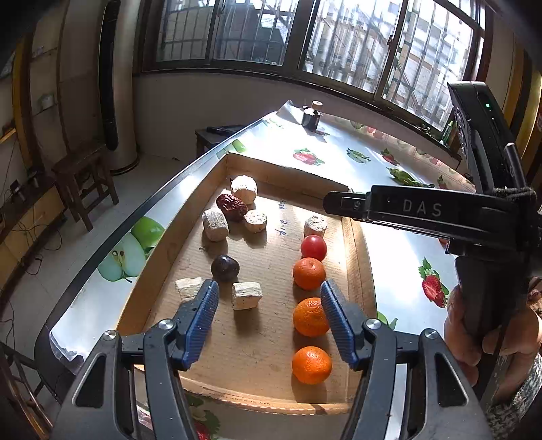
- Please estimate how far the spot at (x=375, y=86) lies from the spot at (x=419, y=102). Answer in mm.
- about 341 millimetres
- Depth reading at the spot at (x=375, y=86) in mm?
- about 1039 millimetres
- Is the spot at (x=142, y=81) less than 500 millimetres from the camera?
- no
- Which is farther from the spot the photo was taken from, the spot at (x=164, y=203) or the spot at (x=237, y=149)?
- the spot at (x=237, y=149)
- What's the distance to the spot at (x=211, y=79) from the camera position in mm?
- about 1164 millimetres
- What's the spatial distance between the spot at (x=211, y=79) and the spot at (x=142, y=81) in mm?
- about 713 millimetres
